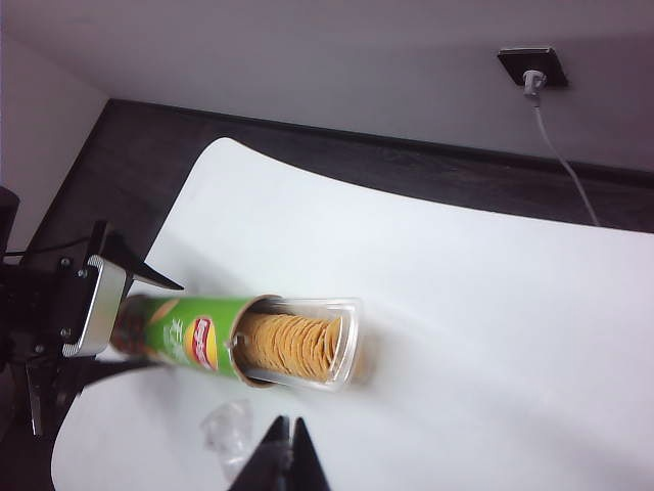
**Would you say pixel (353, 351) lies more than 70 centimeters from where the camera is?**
no

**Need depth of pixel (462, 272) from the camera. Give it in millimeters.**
312 millimeters

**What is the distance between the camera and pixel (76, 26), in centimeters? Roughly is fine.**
198 centimeters

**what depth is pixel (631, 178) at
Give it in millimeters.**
892 millimeters

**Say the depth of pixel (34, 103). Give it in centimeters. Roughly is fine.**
306 centimeters

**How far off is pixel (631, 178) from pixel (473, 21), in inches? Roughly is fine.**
18 inches

